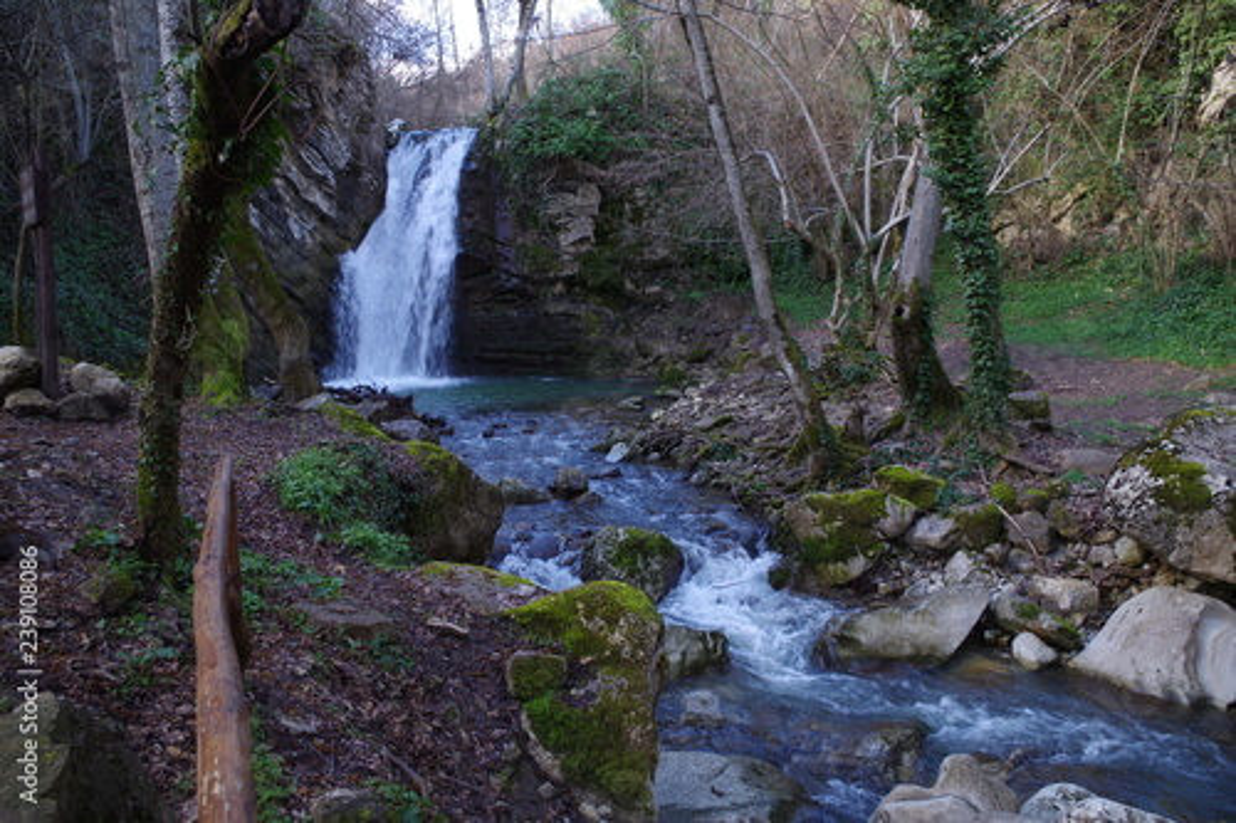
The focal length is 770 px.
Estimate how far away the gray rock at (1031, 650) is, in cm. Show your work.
Edge pixels: (1016, 634), (1056, 663)
Actual size ~ 39.3 cm
Size in the image = sqrt((1056 - 1016)**2 + (663 - 634)**2) = 49 px
Depth = focal length * actual size / size in the image = 770 * 39.3 / 49 = 617.6 cm
